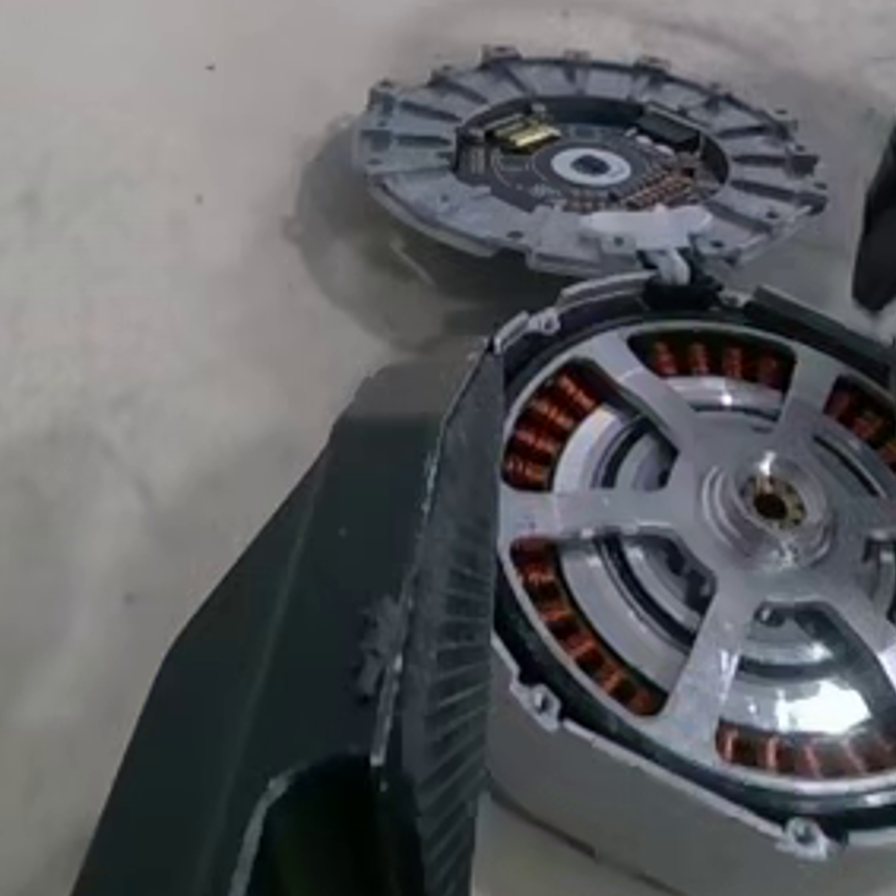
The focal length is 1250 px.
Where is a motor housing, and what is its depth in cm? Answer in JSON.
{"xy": [726, 596], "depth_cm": 15.9}
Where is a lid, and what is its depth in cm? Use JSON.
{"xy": [584, 163], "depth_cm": 24.1}
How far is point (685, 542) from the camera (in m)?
0.163
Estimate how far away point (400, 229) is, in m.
0.239
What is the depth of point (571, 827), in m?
0.157
